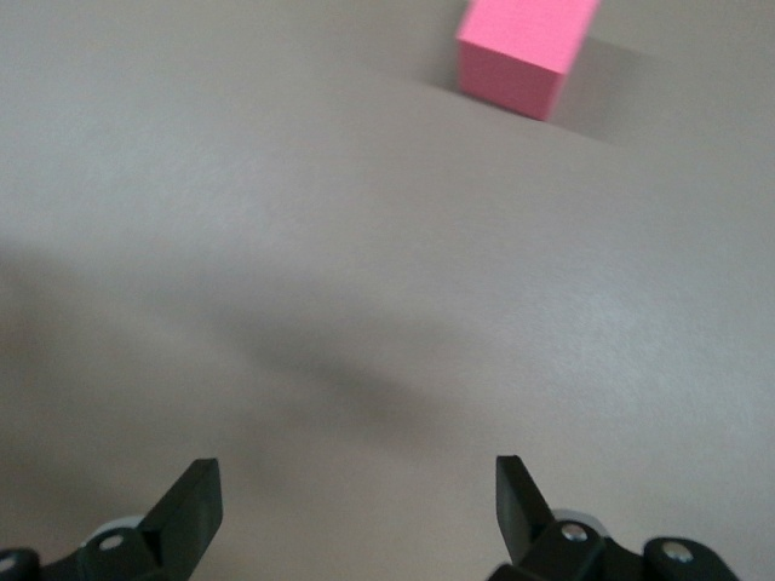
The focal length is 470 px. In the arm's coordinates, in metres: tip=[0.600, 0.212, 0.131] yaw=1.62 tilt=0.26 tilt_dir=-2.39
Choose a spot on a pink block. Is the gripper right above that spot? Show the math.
Pink block: pixel (517, 45)
Going straight down, the gripper lands at: (408, 404)
Gap right in the picture ≈ 0.069 m
Gap up in the picture ≈ 0.195 m
Picture right, in the arm's axes = (cos(yaw), sin(yaw)) = (cos(1.62), sin(1.62)) = (-0.049, 0.999)
Picture up, in the arm's axes = (-sin(yaw), cos(yaw)) = (-0.999, -0.049)
Move = gap right · picture right + gap up · picture up = 0.069 · (-0.049, 0.999) + 0.195 · (-0.999, -0.049) = (-0.198, 0.059) m
New position = tip + move = (0.600, 0.212) + (-0.198, 0.059) = (0.402, 0.271) m
Distance to move = √((-0.198)² + 0.059²) = 0.207 m
Lined up (within 0.02 m)? 0.207 ≥ 0.02, so no
